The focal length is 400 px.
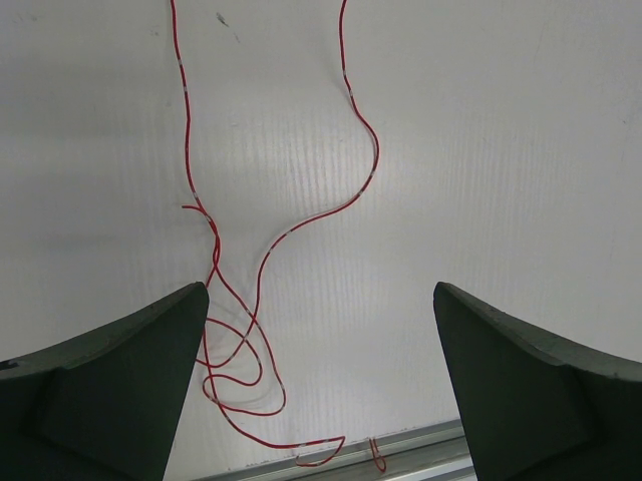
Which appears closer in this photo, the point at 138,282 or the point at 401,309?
the point at 138,282

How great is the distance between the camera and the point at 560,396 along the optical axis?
0.070 m

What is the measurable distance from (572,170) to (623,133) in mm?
52

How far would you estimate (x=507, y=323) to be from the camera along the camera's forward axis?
3.99 inches

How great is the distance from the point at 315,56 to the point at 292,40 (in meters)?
0.015

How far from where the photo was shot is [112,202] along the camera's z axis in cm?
20.2

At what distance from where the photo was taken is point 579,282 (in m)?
0.314

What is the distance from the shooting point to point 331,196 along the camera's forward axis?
0.237 m

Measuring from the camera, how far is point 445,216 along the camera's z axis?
0.865 ft

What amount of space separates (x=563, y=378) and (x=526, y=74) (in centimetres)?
25.0

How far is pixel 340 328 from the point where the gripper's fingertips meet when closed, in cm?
11.6

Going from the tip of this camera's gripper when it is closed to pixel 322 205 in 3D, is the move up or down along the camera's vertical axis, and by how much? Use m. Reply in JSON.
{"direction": "up", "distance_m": 0.042}

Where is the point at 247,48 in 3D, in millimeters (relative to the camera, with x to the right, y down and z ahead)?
(-40, -104, 205)

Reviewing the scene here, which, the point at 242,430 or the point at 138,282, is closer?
the point at 138,282

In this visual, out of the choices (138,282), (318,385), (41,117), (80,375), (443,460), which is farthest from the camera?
(443,460)

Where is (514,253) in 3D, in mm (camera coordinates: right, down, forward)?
(140, 5, 288)

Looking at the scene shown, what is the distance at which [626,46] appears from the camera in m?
0.276

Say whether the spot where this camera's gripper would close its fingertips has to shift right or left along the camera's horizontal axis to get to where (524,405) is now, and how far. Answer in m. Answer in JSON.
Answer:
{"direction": "right", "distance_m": 0.045}

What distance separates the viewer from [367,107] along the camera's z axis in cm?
23.1

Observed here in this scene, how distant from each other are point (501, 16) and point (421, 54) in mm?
60

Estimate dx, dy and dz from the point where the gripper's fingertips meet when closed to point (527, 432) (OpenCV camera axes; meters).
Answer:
(0.045, 0.022, -0.067)

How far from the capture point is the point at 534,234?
0.949 ft

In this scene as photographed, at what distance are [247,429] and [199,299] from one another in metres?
0.151

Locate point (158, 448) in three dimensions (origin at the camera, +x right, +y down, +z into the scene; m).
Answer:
(-0.045, 0.056, 0.107)

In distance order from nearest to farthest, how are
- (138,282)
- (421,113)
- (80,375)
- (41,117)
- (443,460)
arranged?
1. (80,375)
2. (41,117)
3. (138,282)
4. (421,113)
5. (443,460)

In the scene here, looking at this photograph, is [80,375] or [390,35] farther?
[390,35]

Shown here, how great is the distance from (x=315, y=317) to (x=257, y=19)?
17.3 cm
